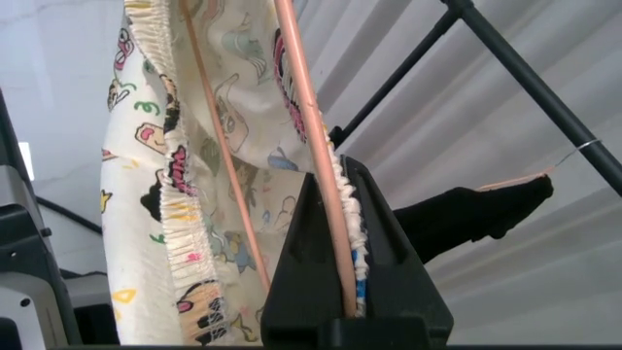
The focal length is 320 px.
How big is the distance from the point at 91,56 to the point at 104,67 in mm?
75

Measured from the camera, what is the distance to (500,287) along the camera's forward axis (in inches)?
40.96

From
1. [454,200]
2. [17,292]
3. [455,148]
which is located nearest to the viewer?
[17,292]

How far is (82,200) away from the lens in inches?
43.53

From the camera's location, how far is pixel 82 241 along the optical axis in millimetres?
1045

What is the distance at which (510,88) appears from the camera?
0.920 meters

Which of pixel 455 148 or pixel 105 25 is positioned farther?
pixel 105 25

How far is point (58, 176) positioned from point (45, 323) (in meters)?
1.041

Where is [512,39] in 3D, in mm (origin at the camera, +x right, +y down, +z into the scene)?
(607, -409, 914)

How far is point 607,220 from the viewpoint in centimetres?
79.7

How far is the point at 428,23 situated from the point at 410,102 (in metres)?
0.279

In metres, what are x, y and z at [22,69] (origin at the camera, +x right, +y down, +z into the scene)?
(-1.130, -0.428, 1.226)

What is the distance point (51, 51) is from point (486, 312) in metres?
2.015

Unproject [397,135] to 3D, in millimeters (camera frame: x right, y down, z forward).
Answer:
(370, -170, 1289)

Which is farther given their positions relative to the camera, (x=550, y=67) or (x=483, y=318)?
(x=483, y=318)

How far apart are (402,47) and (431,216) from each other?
78.2 cm

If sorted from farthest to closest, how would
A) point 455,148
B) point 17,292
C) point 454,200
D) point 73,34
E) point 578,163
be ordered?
1. point 73,34
2. point 455,148
3. point 578,163
4. point 454,200
5. point 17,292

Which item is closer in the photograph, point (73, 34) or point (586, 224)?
point (586, 224)

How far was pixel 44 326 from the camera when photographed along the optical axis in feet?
0.960

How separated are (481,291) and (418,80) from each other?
79.1 centimetres

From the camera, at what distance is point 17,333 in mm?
284

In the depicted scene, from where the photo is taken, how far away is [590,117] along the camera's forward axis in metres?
0.792

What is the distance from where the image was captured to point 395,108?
50.01 inches
